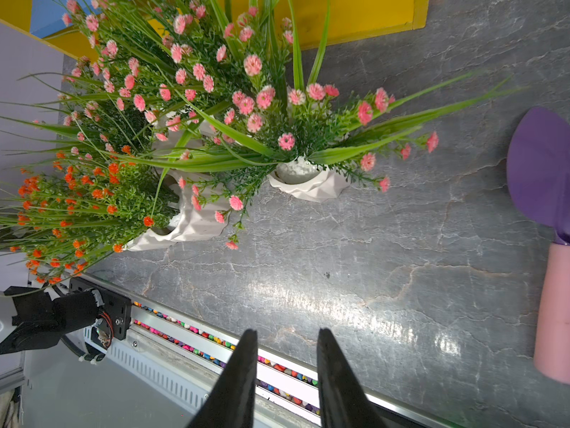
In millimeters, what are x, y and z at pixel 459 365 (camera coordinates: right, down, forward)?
(168, 136, 235)

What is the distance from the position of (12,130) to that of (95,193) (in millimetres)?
592

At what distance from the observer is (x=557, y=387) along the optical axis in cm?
20.6

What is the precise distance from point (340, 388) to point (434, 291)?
224mm

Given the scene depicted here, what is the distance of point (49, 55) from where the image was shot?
55.9cm

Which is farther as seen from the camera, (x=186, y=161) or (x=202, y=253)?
(x=202, y=253)

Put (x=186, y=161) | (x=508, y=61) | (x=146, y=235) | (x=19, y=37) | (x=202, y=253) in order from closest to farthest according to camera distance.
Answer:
1. (x=186, y=161)
2. (x=508, y=61)
3. (x=146, y=235)
4. (x=202, y=253)
5. (x=19, y=37)

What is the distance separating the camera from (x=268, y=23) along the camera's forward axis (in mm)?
191

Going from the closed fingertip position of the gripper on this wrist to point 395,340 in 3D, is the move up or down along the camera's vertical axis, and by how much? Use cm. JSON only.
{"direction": "down", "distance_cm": 7.7}

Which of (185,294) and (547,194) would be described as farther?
(185,294)

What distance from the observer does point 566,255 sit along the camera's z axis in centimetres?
18.4

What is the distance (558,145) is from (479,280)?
0.12m

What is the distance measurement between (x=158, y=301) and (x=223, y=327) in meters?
0.14

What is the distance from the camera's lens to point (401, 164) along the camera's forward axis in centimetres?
25.8

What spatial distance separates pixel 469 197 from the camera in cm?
23.3

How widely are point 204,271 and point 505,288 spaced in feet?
1.18

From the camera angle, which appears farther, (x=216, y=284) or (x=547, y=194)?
(x=216, y=284)

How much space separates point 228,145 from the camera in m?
0.19

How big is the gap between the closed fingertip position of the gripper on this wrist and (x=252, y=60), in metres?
0.14

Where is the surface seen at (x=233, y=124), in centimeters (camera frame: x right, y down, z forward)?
(-3.7, -6.0, 17.0)

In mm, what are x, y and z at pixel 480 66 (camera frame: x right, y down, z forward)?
(190, -133, 229)

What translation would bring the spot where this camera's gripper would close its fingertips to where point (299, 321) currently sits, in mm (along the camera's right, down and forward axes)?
(18, 78, 209)

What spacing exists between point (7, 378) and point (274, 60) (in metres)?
0.93

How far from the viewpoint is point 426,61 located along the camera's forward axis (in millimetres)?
249

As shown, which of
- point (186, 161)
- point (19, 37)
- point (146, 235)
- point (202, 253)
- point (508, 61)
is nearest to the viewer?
point (186, 161)

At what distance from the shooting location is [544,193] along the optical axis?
19.1 centimetres

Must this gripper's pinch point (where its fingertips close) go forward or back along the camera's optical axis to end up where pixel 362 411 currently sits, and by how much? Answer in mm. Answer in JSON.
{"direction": "back", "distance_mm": 35}
